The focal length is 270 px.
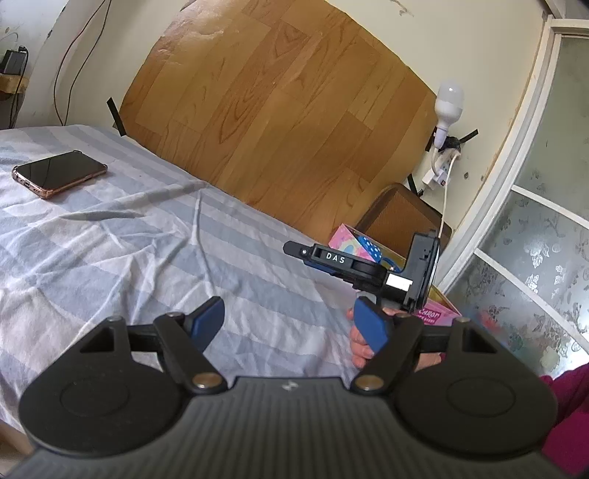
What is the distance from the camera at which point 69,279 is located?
0.551 feet

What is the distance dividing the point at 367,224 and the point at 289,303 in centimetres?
48.4

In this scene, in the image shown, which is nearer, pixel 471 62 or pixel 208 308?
pixel 208 308

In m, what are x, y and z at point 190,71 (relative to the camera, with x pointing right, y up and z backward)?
(-0.225, 0.381, -0.523)

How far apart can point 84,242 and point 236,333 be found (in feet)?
0.566

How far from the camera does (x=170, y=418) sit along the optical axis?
1.76 inches

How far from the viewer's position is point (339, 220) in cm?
75.1

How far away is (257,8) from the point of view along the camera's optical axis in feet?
1.574

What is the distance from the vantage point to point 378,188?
724 mm

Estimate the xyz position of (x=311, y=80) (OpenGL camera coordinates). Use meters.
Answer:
(0.055, 0.366, -0.572)

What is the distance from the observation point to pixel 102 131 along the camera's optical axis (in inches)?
20.09

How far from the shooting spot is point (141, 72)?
500mm

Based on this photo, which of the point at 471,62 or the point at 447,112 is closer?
the point at 447,112

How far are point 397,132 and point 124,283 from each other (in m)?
0.705

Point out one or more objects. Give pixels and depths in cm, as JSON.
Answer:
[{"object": "phone", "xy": [59, 173], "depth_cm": 25.5}, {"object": "bed", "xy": [147, 240], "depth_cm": 28.4}]

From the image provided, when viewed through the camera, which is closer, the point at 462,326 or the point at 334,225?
the point at 462,326

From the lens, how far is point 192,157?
612 mm

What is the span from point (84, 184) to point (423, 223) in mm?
853
